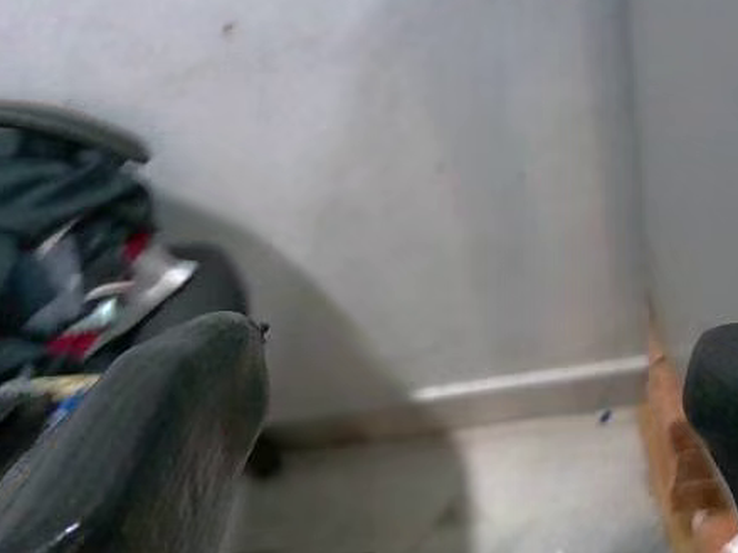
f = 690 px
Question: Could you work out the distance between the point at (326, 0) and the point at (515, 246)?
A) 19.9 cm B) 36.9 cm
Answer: B

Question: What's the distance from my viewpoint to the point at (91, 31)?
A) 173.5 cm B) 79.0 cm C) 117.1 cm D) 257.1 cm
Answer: B

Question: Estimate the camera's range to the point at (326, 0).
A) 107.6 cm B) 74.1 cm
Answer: B

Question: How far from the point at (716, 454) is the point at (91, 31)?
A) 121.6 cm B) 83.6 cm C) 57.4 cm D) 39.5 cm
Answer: B

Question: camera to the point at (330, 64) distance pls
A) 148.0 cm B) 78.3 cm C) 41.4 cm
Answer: B

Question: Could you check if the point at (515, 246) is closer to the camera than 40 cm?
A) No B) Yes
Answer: A

